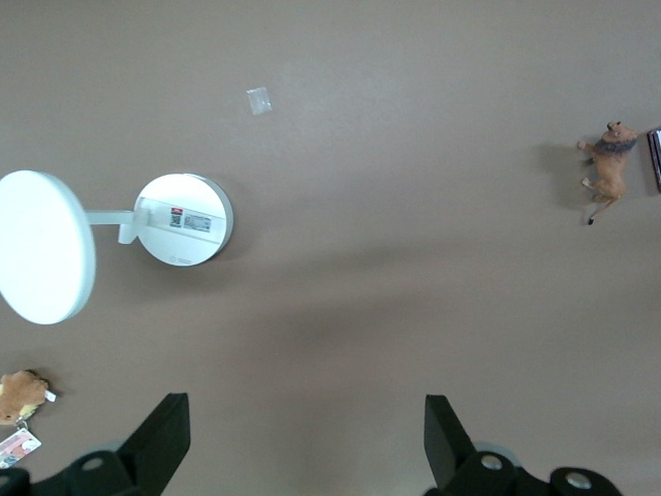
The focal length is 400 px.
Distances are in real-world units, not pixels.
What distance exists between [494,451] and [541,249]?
0.313 m

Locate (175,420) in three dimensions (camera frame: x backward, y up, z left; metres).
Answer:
(-0.137, -0.058, 0.054)

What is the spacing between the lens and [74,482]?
9.7cm

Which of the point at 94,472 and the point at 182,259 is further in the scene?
the point at 182,259

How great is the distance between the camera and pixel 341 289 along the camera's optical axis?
55.6 centimetres

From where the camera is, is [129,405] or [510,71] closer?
[510,71]

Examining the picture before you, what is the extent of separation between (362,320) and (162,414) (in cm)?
44.7

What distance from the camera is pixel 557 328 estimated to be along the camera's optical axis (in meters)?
0.569

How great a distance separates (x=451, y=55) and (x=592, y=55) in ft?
0.581

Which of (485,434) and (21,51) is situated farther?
(485,434)

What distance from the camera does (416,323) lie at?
22.28 inches

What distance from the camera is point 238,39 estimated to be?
493mm

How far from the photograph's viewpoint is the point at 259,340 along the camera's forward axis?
1.872 feet

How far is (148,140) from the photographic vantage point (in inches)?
20.31

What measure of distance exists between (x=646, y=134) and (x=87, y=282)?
2.144 ft

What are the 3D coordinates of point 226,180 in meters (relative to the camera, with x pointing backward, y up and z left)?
(-0.527, 0.095, 0.141)

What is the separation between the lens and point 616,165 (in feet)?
1.563
